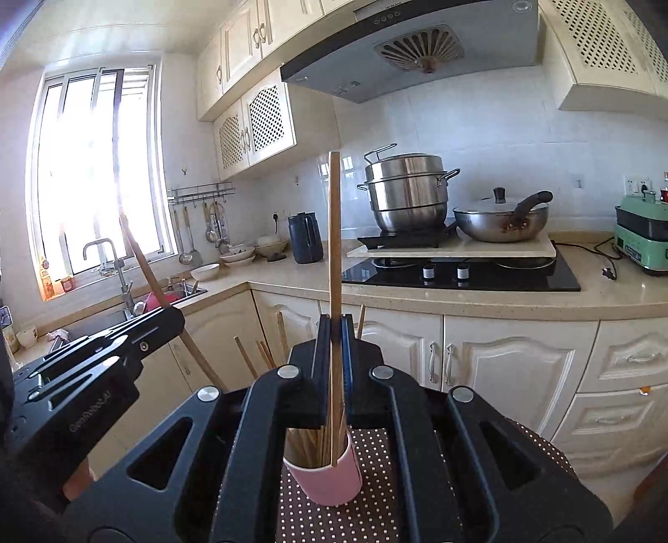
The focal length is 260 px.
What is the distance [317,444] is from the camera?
0.246 metres

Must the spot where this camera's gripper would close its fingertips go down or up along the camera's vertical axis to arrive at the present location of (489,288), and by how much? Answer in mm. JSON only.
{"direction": "down", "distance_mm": 41}

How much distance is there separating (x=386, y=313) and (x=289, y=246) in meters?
1.145

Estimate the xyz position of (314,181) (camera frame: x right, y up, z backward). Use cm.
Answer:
(-12.8, 44.0, -146.1)

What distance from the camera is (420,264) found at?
32.24 inches

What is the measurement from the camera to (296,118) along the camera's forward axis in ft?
3.371

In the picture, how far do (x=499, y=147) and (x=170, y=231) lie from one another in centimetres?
172.5

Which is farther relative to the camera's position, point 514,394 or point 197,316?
point 197,316

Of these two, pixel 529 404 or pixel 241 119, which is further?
pixel 241 119

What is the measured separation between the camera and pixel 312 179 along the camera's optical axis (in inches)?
57.72

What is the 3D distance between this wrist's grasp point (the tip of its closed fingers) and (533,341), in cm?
56.5

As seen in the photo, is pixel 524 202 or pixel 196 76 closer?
pixel 524 202

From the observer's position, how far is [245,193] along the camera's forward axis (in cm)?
165.2

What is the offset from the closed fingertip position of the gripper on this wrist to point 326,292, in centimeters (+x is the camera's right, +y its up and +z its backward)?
(-3.0, -6.9, -64.8)

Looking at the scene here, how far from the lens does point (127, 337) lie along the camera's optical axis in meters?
0.092

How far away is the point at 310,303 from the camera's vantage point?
85.4 centimetres

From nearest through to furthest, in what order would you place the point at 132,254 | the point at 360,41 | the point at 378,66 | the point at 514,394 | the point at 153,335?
1. the point at 153,335
2. the point at 514,394
3. the point at 360,41
4. the point at 378,66
5. the point at 132,254

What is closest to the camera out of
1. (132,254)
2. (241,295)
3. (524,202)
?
(524,202)

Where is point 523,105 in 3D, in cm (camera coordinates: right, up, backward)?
(74.2, 59.8, -68.0)

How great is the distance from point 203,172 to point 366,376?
1.685 meters

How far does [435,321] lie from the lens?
58.8 cm

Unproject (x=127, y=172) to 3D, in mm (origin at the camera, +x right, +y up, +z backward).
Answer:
(-1245, 507, -1100)

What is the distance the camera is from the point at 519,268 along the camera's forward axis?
0.610m

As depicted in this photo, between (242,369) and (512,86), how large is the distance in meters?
1.682

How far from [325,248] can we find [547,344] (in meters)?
1.156

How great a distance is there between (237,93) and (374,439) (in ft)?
5.144

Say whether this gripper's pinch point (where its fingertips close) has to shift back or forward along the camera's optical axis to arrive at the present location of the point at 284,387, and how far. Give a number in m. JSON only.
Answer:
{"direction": "back", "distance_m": 0.059}
